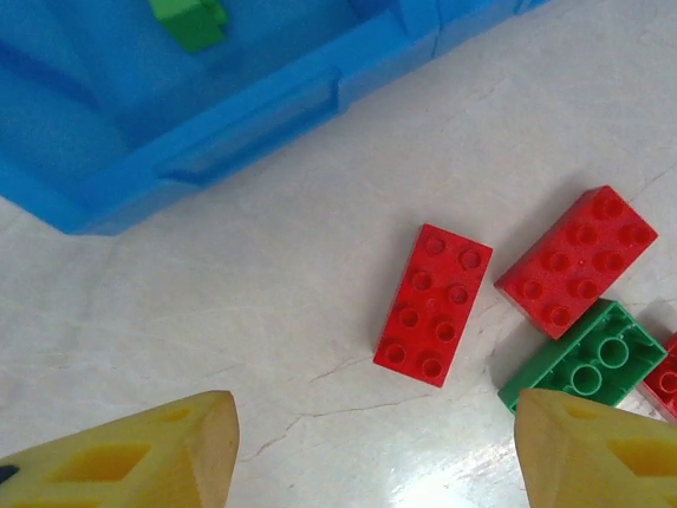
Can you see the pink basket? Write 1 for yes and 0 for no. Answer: 0
